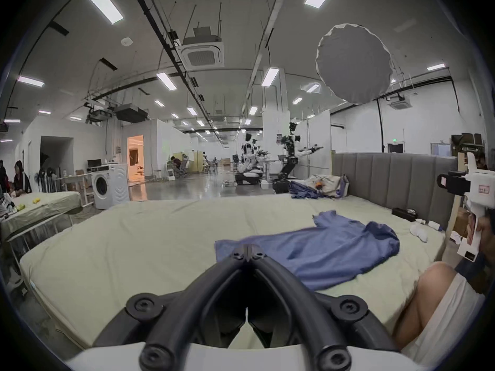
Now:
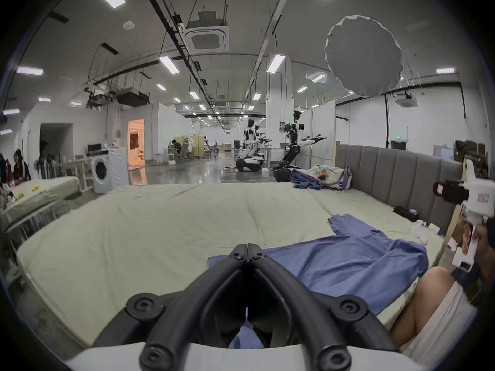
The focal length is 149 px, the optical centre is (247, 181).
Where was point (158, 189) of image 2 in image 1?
[159, 204]
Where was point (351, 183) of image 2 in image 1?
[348, 190]
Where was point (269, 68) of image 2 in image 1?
[264, 82]
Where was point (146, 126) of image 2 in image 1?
[145, 142]
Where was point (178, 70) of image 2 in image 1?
[175, 87]
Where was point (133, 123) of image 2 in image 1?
[132, 139]
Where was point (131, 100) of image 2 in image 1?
[130, 116]
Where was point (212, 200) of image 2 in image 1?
[212, 214]
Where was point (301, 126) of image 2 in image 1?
[298, 137]
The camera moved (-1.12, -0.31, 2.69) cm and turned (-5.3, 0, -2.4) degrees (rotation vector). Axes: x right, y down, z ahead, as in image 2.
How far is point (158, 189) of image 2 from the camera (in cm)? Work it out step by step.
In image 1: (159, 204)
Lens distortion: too large to triangulate
Depth ~ 96.3 cm
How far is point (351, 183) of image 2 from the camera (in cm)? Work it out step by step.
In image 1: (348, 190)
Lens distortion: too large to triangulate
Depth ~ 102.5 cm
